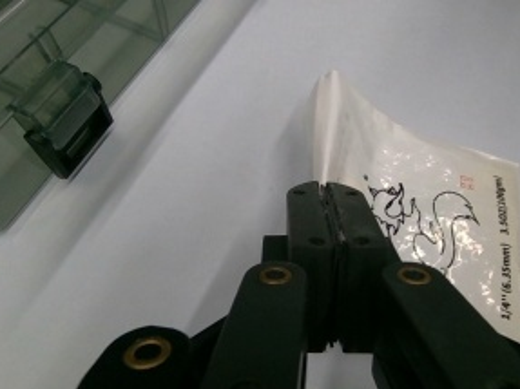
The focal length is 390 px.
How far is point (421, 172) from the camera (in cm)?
13.7
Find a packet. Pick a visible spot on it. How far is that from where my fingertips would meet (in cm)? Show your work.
Where the fingertips would meet: at (332, 224), depth ~ 11.2 cm
Packet: at (439, 189), depth ~ 13.8 cm
Ahead = object depth - fingertip depth = 13.8 - 11.2 = 2.6 cm
Right of the fingertips ~ 4.0 cm
Down from the fingertips ~ -1.2 cm
Distance = sqrt(ahead**2 + right**2 + down**2) = sqrt(2.6**2 + 4.0**2 + (-1.2)**2) = 4.9 cm
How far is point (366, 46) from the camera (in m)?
0.175
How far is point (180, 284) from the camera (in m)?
0.123
